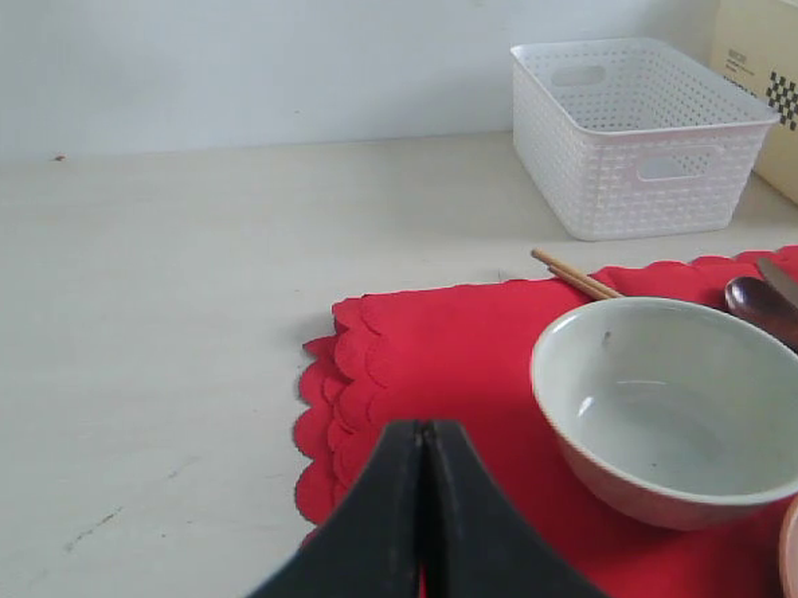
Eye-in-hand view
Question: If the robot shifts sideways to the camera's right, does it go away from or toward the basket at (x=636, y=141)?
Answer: Toward

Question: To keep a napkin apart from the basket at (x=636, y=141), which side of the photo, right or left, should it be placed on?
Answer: Left

